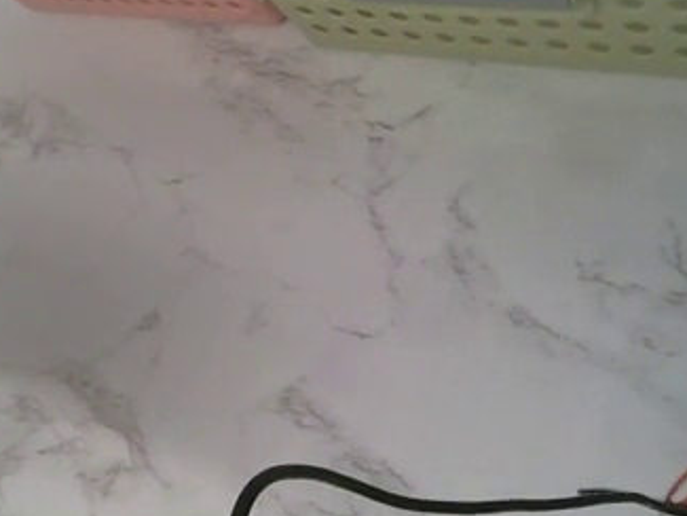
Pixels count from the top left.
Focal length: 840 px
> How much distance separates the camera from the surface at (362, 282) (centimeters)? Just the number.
34.8
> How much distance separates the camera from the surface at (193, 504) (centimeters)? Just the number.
34.4
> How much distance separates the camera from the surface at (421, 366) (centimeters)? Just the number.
32.7
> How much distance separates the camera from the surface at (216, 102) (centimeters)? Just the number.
41.2
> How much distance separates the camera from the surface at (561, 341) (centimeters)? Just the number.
31.0
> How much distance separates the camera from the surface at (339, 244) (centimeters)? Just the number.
35.9
